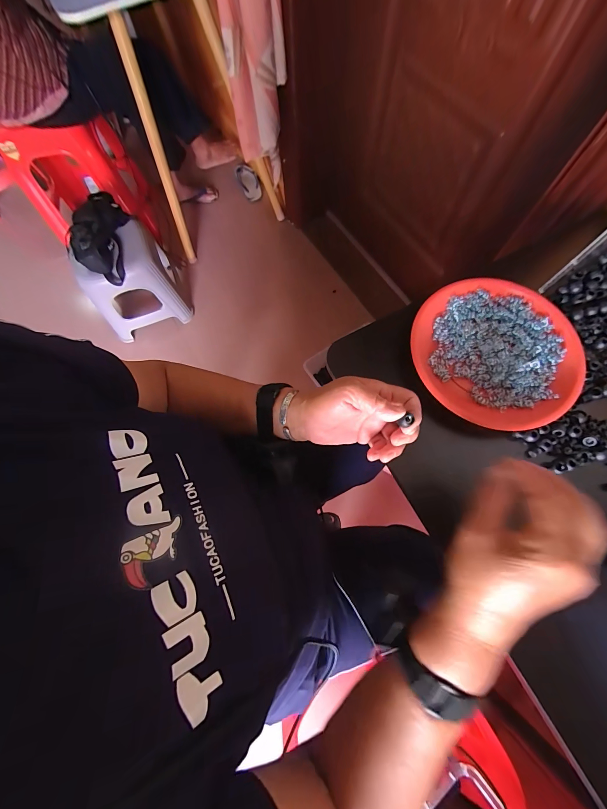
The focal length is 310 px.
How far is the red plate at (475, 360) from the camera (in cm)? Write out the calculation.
Endpoints: (411, 355), (585, 355)
Actual size ~ 21.3 cm
Size in pixels = 585 - 411 = 174 px
Distance from the camera = focal length * actual size / size in pixels = 310 * 21.3 / 174 = 37.9 cm
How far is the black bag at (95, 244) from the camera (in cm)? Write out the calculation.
Endpoints: (103, 191), (95, 273)
Actual size ~ 26.0 cm
Size in pixels = sqrt((103 - 95)**2 + (273 - 191)**2) = 82 px
Distance from the camera = focal length * actual size / size in pixels = 310 * 26.0 / 82 = 98.3 cm
